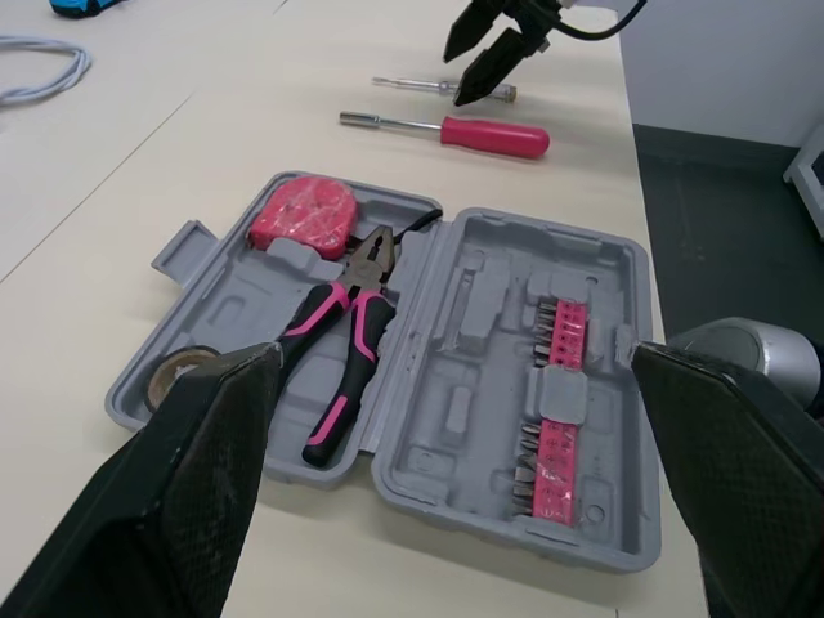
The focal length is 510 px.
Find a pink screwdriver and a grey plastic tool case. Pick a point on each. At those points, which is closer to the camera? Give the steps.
Pink screwdriver: pixel (516, 140), depth: about 41.2 cm
Grey plastic tool case: pixel (451, 395), depth: about 25.1 cm
Compare the depths: 25.1 < 41.2
Closer: grey plastic tool case
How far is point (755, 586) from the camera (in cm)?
6.6
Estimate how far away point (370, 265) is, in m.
0.293
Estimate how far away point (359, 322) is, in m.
0.260
